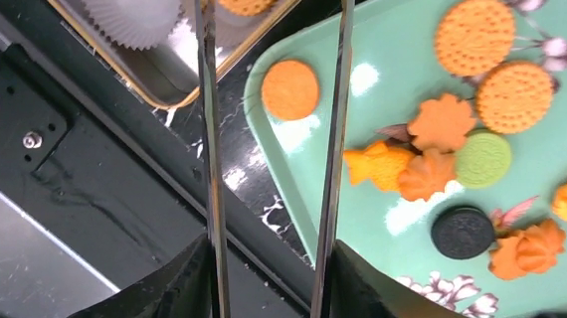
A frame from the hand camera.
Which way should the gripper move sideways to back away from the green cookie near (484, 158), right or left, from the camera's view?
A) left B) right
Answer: A
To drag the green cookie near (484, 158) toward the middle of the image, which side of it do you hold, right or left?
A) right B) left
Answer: B
